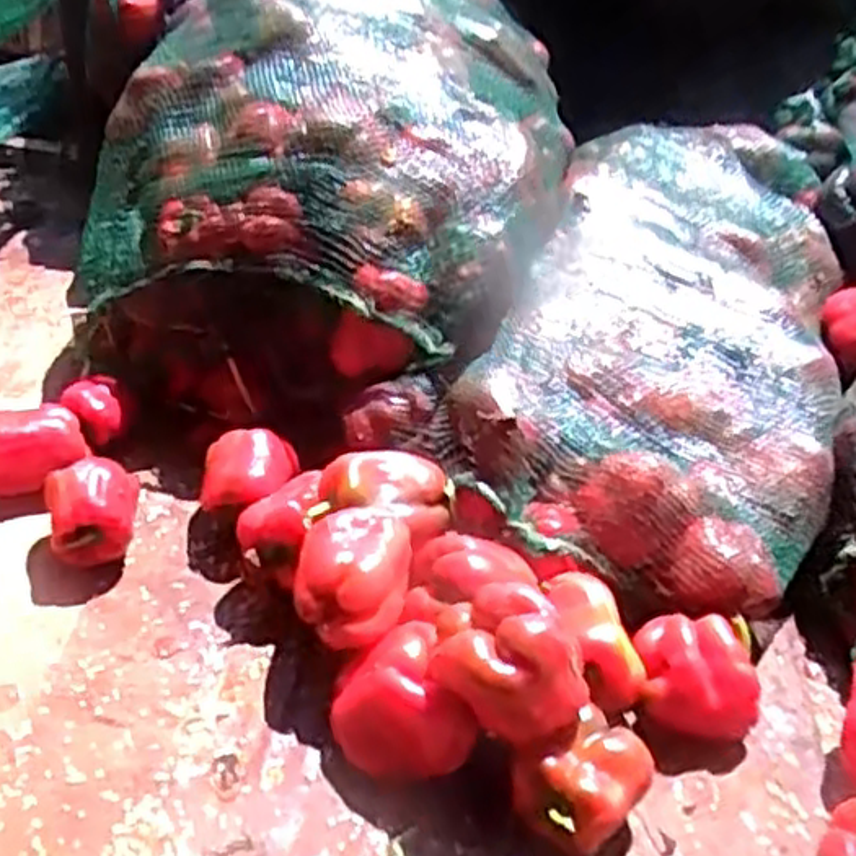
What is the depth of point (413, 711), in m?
0.740
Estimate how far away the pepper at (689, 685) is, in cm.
83.5
